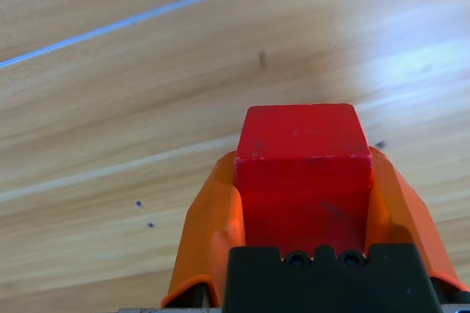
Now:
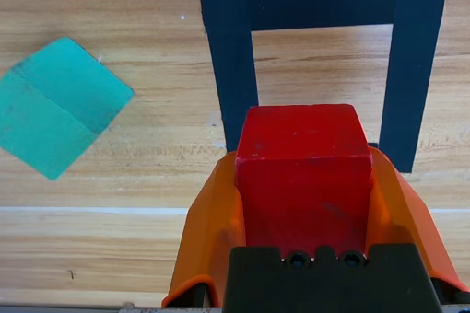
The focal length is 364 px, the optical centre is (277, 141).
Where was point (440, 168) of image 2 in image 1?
out of view
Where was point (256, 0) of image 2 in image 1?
out of view
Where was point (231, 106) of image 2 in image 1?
out of view
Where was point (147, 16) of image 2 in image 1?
out of view
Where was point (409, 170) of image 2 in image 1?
out of view
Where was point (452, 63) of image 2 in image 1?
out of view
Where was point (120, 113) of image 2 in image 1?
out of view
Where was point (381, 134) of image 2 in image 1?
out of view
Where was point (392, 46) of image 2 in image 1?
out of view
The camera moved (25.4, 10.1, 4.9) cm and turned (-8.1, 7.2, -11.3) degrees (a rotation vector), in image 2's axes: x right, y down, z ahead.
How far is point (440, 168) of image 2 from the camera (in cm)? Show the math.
In image 1: out of view, so can't triangulate
Depth by eye ≈ 19.7 cm
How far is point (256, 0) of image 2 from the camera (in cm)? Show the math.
In image 1: out of view, so can't triangulate
Depth by eye ≈ 15.4 cm
